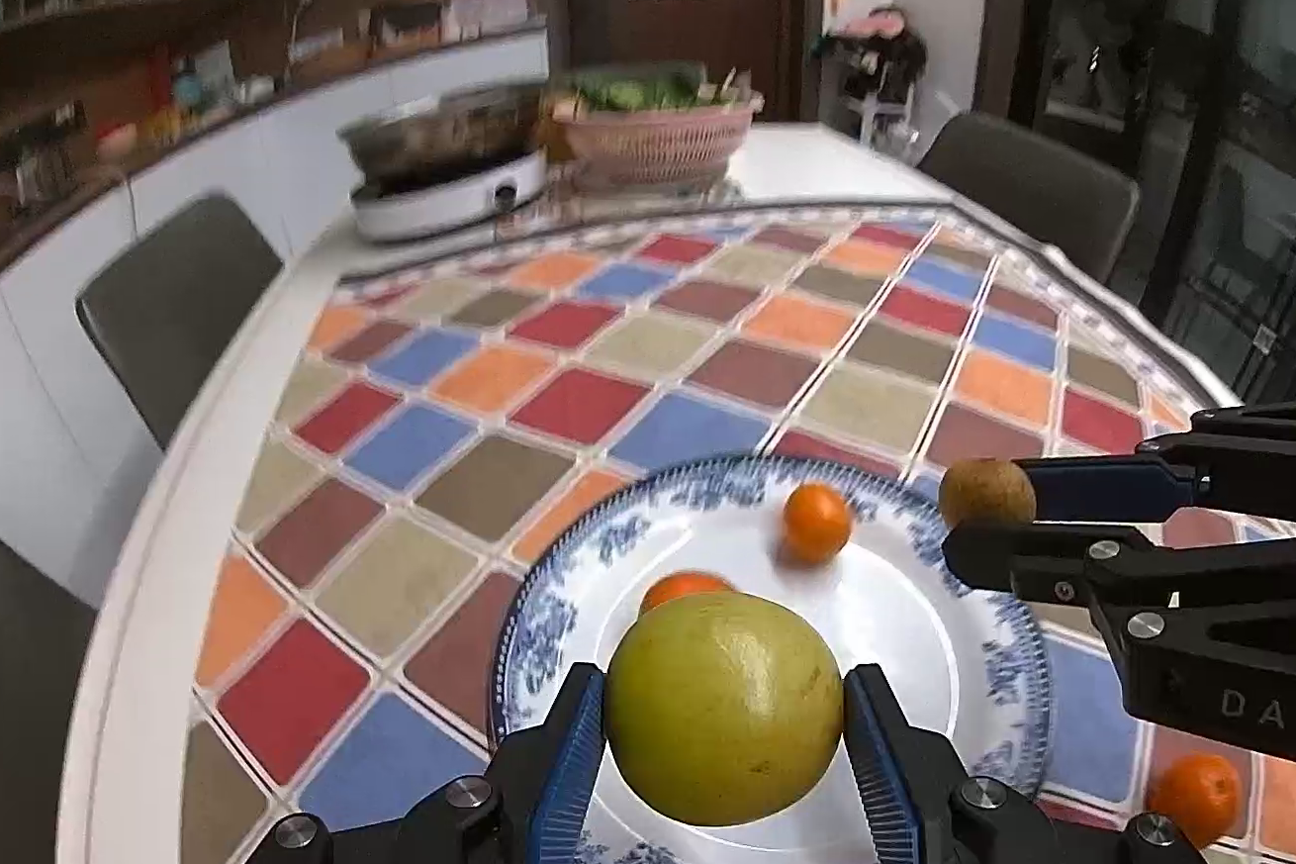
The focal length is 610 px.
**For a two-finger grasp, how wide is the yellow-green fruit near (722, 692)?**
4 centimetres

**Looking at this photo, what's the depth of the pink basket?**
56 centimetres

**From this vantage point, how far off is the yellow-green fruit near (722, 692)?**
10 centimetres

